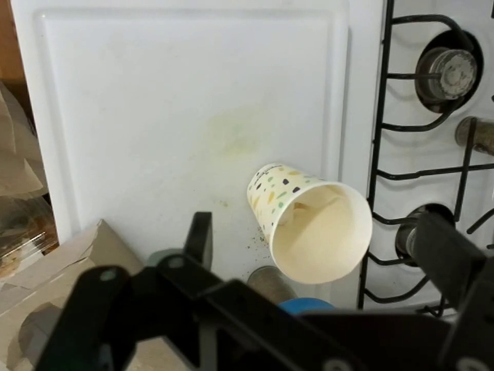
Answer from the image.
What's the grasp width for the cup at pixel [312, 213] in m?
0.102 m
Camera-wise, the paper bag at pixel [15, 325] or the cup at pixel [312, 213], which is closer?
The paper bag
